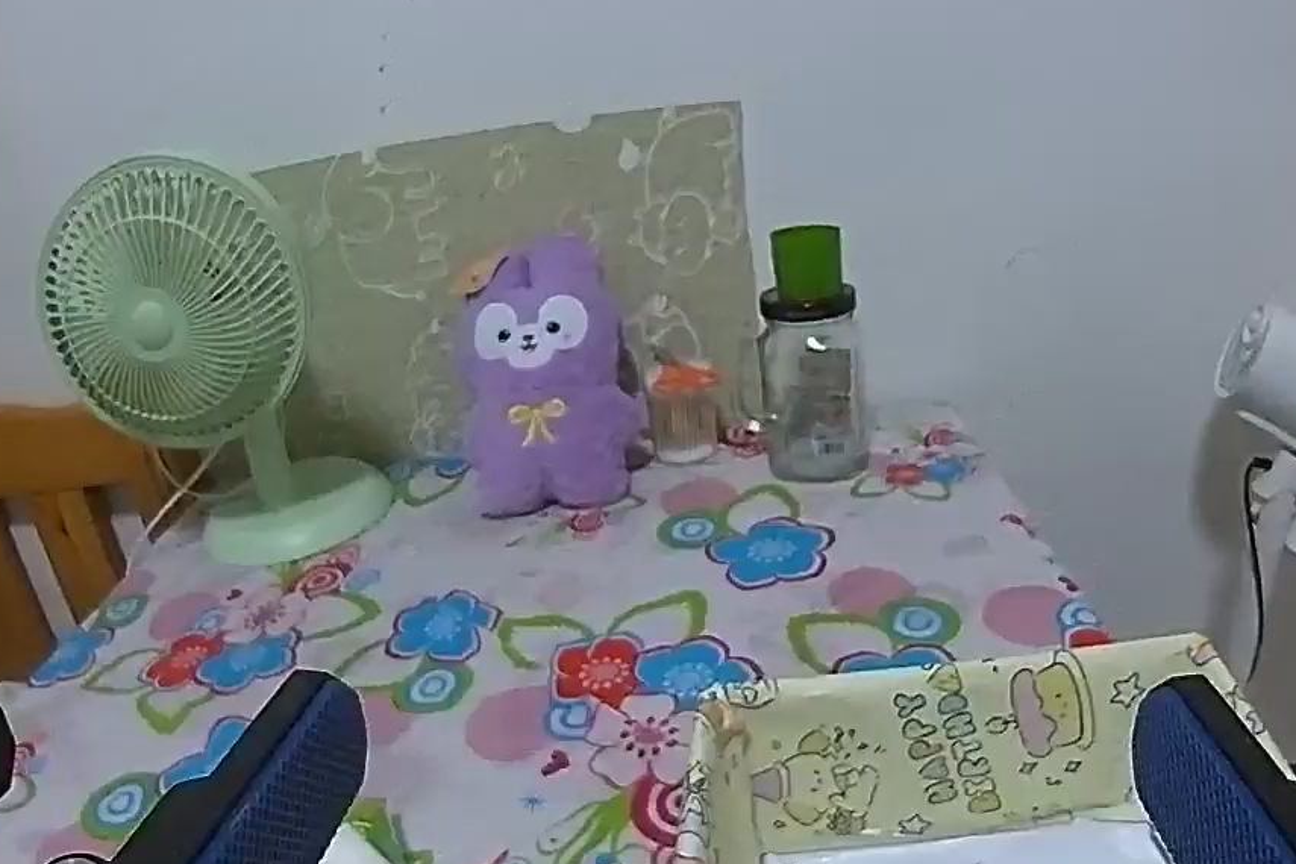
Prompt: Sweeping a vertical line from the image's left edge toward its right, would it reach the green lid before the green desk fan?
Response: no

Prompt: If the green desk fan rolls and bumps the purple plush toy, does the purple plush toy get pushed left or right as the camera sees it?
Response: right

Prompt: Suppose someone mistakenly exchanged the positions of the green lid and the purple plush toy. Would the purple plush toy end up on the right or left of the green lid from this camera's view?
Response: right

Prompt: If someone viewed this photo upside down, would the green desk fan look higher than the purple plush toy to them?
Response: no

